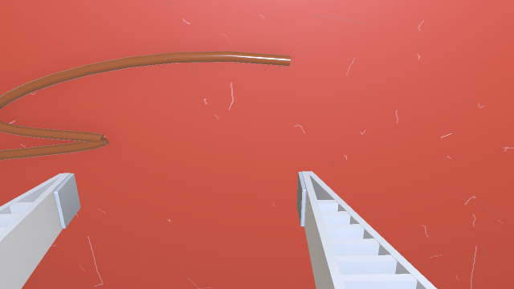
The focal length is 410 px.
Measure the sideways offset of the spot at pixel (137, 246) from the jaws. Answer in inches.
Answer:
2.5 inches to the left
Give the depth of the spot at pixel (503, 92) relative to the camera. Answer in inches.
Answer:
About 10.7 inches
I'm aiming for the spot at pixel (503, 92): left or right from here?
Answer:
Right
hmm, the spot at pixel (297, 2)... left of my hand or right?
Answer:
Right
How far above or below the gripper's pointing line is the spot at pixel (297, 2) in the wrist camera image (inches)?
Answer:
2.5 inches up
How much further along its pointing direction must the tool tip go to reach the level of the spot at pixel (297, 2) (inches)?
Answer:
About 4.7 inches
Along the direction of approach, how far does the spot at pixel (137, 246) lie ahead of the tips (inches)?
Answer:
About 4.7 inches
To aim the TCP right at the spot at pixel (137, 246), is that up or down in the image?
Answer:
Down
